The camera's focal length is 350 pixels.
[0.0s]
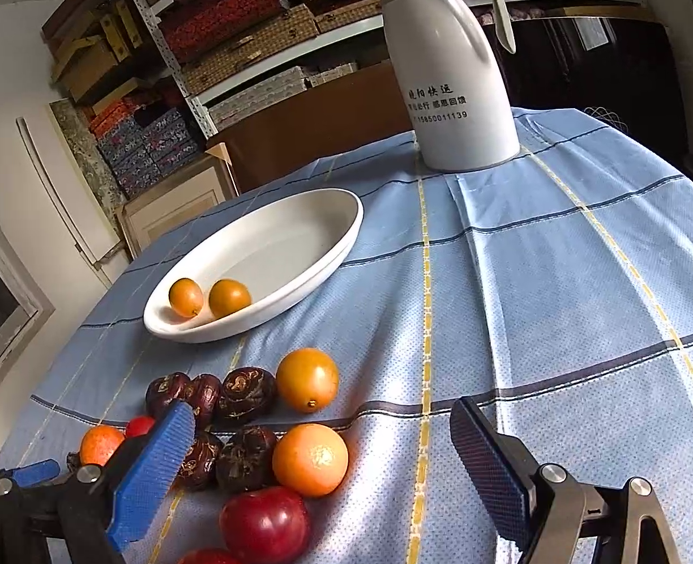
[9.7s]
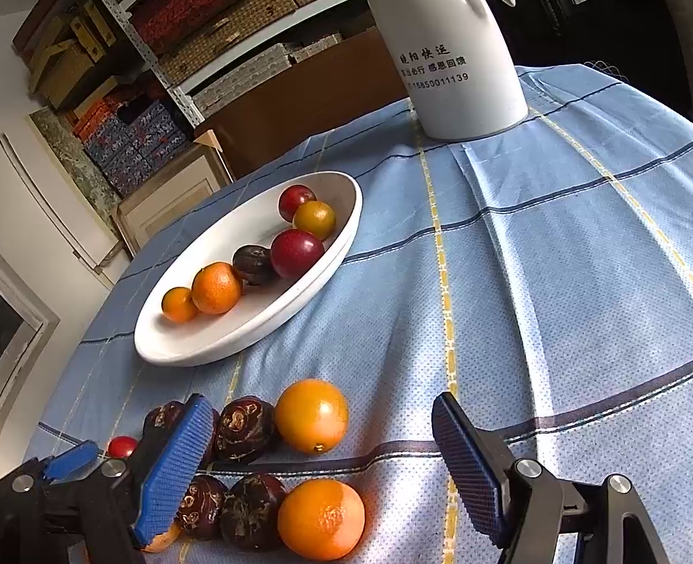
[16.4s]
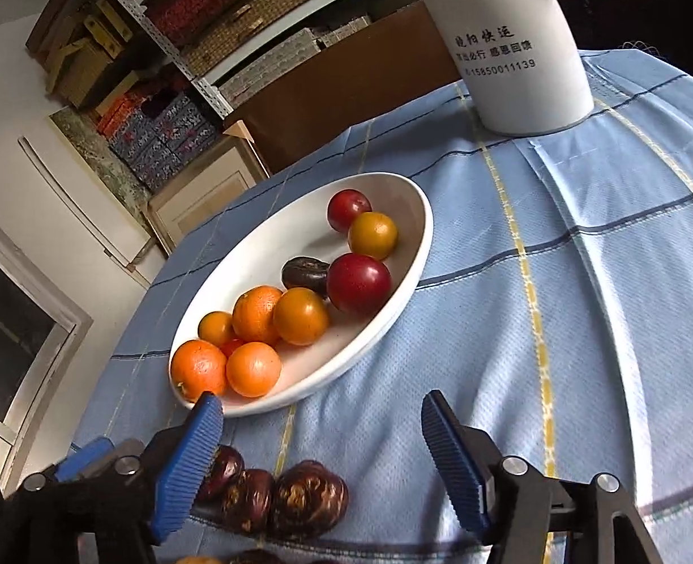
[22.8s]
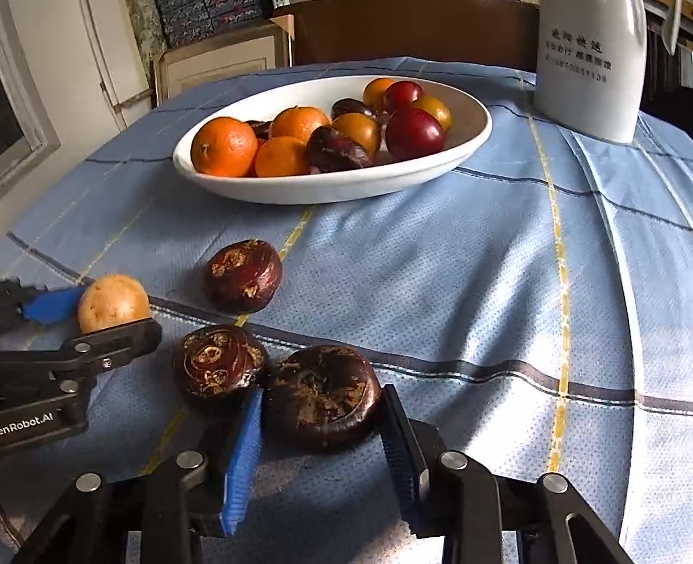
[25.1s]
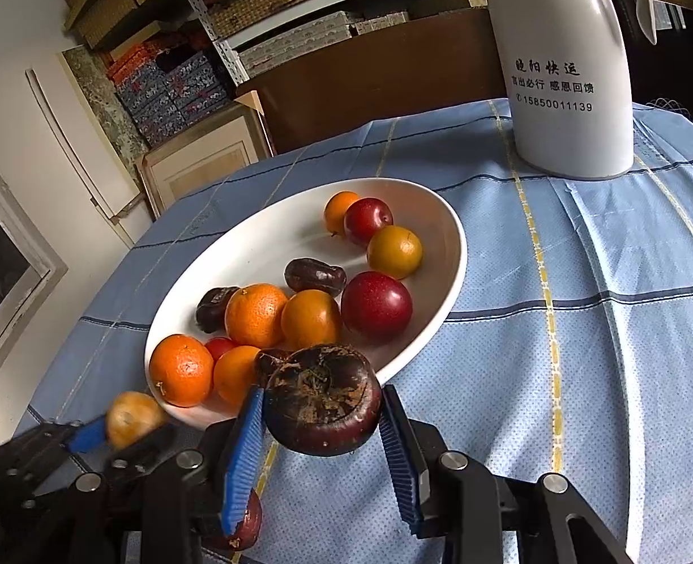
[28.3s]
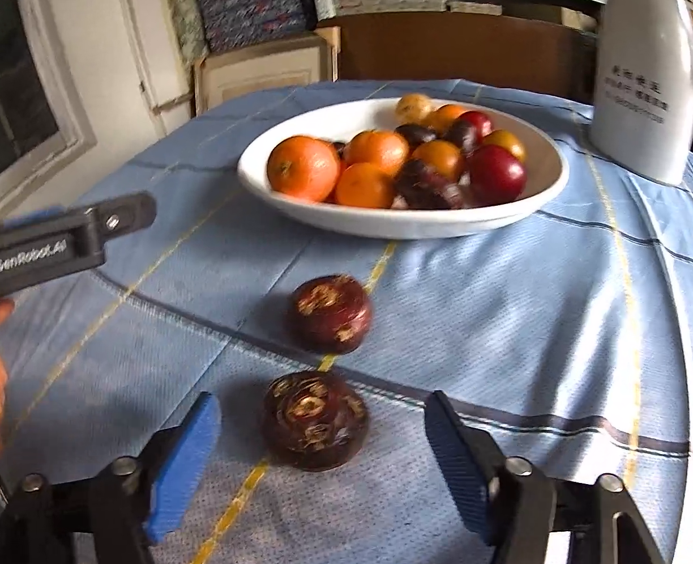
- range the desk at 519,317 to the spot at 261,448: 0.137 metres
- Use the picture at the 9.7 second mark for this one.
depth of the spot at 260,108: 1.101 metres
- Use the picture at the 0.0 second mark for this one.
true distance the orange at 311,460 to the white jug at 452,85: 0.395 metres
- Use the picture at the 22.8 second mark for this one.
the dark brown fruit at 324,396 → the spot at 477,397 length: 0.060 metres
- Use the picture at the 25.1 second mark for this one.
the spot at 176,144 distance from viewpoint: 1.191 metres
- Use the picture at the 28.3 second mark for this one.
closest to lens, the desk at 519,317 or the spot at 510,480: the spot at 510,480
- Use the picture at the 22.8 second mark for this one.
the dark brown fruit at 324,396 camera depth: 0.108 metres
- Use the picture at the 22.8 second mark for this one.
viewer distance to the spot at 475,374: 0.130 metres
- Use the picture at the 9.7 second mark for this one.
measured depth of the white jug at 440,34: 0.281 metres
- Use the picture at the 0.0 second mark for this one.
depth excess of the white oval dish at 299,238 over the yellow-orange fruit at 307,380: 0.216 metres
